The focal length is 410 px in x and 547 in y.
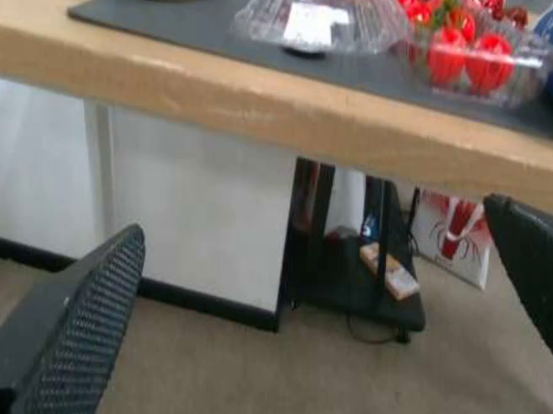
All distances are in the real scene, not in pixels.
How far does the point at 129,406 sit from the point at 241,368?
0.865ft

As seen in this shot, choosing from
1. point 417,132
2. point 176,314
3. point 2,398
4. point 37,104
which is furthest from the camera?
point 176,314

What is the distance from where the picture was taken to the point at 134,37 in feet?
0.815

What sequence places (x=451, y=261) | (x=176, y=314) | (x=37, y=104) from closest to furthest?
(x=37, y=104), (x=176, y=314), (x=451, y=261)

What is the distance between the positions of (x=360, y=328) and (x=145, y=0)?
1.019 metres

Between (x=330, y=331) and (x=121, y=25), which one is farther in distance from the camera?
(x=330, y=331)

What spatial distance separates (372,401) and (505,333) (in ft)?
1.774

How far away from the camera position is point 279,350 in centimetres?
108.8

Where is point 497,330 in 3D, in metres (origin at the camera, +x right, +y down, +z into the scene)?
(0.687, 0.288, 1.291)

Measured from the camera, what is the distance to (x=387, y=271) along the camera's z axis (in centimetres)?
123.3

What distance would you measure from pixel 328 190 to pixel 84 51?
89.8cm

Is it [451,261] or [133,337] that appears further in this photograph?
[451,261]

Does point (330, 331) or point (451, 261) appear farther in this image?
point (451, 261)

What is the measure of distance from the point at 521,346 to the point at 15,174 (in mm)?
1473

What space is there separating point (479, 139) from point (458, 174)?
0.069 feet

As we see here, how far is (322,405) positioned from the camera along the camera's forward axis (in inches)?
39.17

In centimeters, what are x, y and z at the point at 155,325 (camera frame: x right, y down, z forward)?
(-31.3, 23.0, 107.5)

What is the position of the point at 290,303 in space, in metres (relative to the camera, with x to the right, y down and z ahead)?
(0.038, 0.212, 1.207)

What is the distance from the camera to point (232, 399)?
0.965 m

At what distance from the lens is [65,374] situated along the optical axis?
8.2 centimetres

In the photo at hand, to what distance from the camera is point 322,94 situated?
0.235 metres

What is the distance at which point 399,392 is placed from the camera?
1.063 m

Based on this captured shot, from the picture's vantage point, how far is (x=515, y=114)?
0.859 ft
